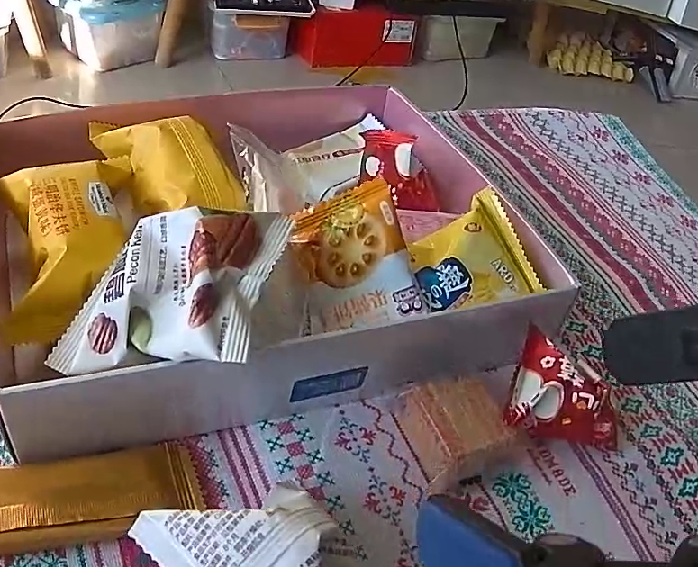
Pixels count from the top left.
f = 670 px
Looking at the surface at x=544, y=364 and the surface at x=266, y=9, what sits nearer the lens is the surface at x=544, y=364.
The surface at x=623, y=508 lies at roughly 26.4 centimeters from the camera.
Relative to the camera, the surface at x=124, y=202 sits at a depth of 31.8 centimeters.
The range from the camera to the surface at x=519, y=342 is 30.3 centimeters.
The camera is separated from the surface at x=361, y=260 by 26.9 centimeters.
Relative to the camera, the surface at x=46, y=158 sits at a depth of 34.1 centimeters.
